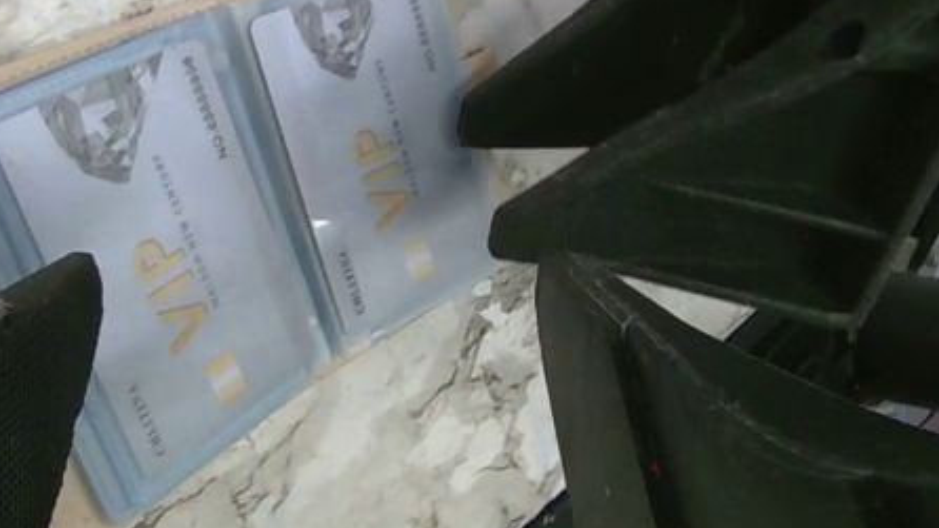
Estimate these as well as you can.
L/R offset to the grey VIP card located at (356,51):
7 millimetres to the right
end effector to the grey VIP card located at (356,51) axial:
90 millimetres
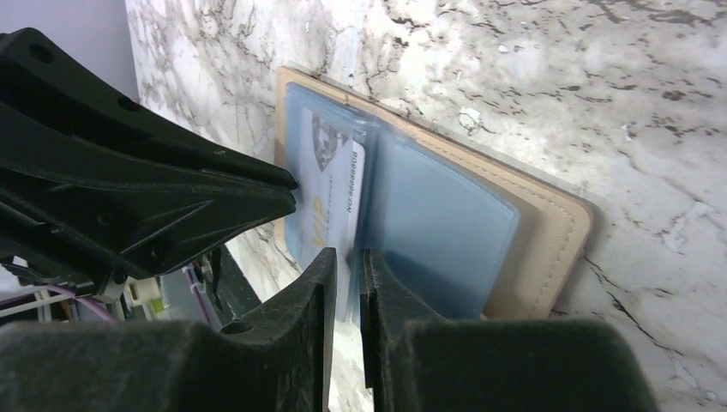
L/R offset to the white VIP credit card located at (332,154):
7 millimetres to the left
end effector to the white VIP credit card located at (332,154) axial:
35 millimetres
